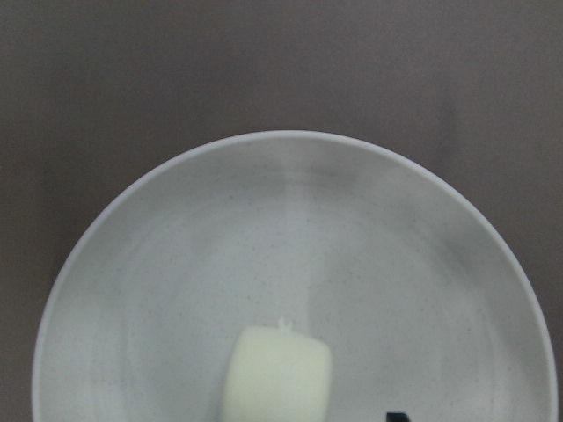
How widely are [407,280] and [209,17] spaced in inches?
5.99

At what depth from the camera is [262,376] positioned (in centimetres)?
15.8

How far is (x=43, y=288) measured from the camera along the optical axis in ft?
0.627

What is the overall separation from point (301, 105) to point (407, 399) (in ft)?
0.450

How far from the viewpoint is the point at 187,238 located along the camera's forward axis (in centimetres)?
17.9

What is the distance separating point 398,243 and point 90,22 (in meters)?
0.180

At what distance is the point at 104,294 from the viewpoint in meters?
0.171

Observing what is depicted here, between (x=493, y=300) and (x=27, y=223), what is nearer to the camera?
(x=493, y=300)

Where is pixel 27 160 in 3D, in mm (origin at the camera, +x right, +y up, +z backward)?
(-123, 24, -196)

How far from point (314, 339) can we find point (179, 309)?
0.200ft

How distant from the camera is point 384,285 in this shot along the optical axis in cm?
17.6

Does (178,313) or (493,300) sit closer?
(493,300)

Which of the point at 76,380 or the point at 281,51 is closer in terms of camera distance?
the point at 76,380

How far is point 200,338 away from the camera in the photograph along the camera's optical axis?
18.0 cm

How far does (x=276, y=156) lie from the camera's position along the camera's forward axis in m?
0.169

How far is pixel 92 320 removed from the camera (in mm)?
170

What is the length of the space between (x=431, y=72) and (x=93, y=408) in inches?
8.15

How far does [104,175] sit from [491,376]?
0.626 feet

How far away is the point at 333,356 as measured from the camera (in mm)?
177

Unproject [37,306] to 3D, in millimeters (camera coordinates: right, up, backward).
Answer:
(-115, -46, -191)

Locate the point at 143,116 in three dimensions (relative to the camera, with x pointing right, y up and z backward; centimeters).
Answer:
(-6.6, 4.4, -19.3)
